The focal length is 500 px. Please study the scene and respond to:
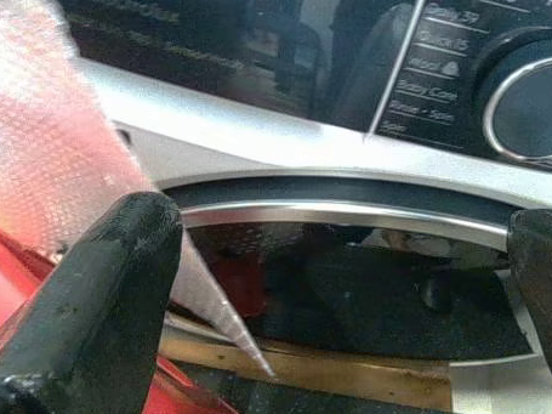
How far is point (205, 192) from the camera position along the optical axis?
29.2cm

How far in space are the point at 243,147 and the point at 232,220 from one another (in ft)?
0.188

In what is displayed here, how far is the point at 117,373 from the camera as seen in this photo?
2.76 inches

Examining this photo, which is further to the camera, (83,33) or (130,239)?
(83,33)

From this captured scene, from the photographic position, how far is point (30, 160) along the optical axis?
271 millimetres

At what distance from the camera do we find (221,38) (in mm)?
206

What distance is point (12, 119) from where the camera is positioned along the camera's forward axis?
0.807 feet

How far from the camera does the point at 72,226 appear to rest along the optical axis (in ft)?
1.030

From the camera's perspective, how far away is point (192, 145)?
10.19 inches

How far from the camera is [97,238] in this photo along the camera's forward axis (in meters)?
0.077

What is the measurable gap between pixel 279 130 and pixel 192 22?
0.213 ft

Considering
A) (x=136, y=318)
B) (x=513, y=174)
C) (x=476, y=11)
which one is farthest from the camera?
(x=513, y=174)

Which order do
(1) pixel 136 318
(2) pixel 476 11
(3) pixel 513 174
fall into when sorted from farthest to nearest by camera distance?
(3) pixel 513 174 → (2) pixel 476 11 → (1) pixel 136 318

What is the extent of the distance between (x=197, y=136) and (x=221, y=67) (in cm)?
4.7

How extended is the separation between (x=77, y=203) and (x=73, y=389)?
0.248 metres

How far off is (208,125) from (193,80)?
2.7 cm

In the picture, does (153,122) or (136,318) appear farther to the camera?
(153,122)

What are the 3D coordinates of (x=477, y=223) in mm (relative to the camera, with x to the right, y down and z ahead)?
(107, 9, 257)

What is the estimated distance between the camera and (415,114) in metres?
0.216

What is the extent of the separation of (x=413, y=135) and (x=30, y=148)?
19.6 cm

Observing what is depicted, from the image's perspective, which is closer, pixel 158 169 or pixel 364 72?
pixel 364 72

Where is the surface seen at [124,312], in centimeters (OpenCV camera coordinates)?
(-2.1, 1.4, 7.0)

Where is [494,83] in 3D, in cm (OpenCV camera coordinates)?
(8.5, -4.8, 18.5)
